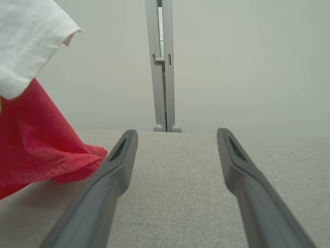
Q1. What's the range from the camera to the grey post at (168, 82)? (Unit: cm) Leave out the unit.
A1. 69.6

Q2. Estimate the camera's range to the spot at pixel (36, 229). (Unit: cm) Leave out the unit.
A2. 24.0

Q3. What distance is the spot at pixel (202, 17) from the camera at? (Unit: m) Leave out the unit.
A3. 0.587

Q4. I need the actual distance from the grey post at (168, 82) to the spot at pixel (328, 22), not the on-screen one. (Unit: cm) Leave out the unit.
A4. 49.6

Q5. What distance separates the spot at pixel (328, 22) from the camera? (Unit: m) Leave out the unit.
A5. 0.526

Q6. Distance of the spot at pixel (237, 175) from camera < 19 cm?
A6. yes

